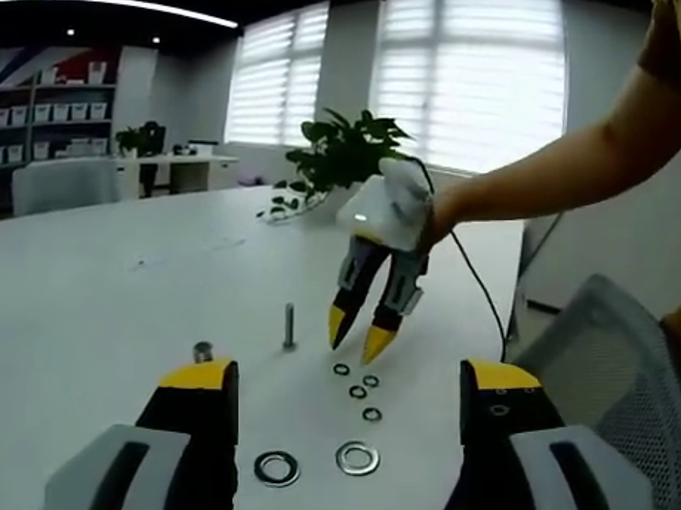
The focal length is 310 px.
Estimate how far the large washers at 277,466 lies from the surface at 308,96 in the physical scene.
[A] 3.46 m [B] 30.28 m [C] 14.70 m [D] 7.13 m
A
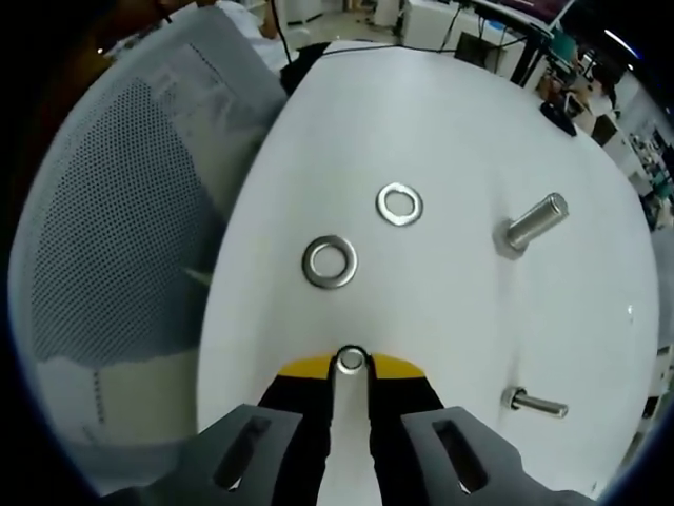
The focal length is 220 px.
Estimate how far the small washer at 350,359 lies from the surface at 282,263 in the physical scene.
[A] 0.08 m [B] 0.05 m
A
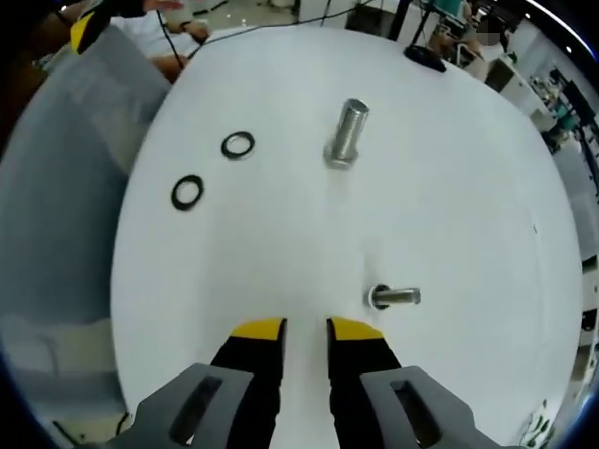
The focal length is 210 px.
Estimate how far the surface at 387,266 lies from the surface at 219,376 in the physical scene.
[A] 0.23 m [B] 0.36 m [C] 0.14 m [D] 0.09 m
C
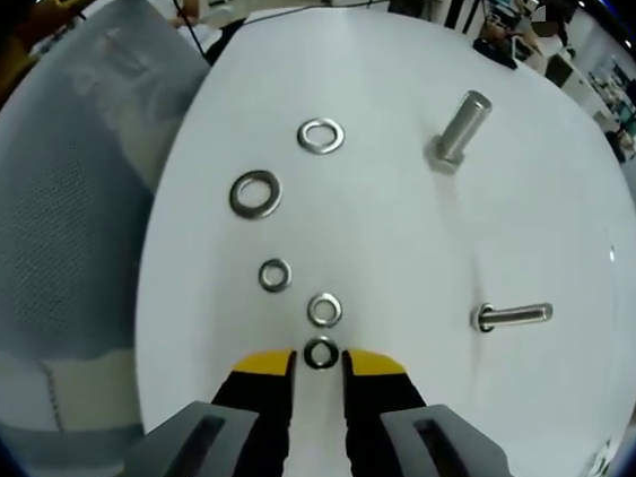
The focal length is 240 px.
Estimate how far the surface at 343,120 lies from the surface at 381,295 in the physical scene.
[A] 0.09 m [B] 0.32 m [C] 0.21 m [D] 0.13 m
D
